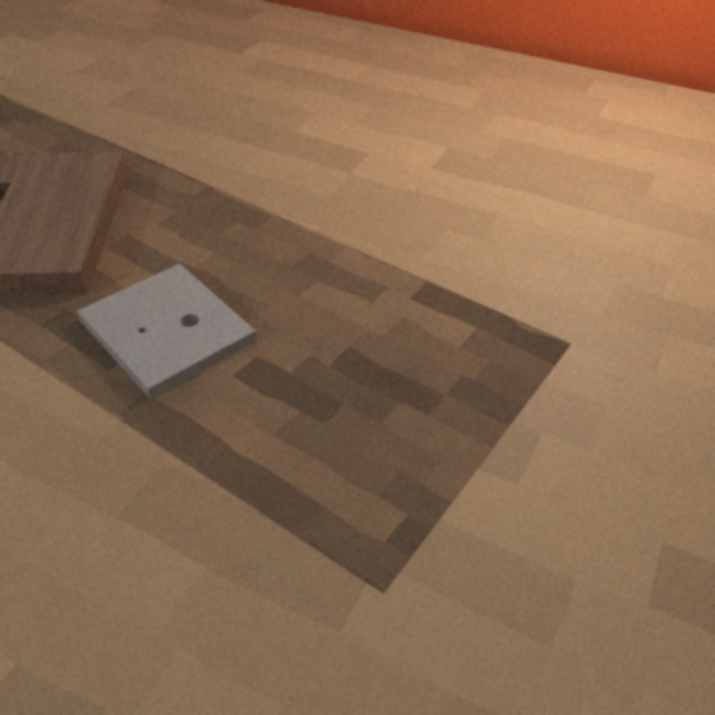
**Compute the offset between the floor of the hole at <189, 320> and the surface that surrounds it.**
about 0.009 m

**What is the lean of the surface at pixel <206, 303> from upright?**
about 90°

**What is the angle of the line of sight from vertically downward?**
about 45°

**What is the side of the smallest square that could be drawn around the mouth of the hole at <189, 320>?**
about 0.013 m

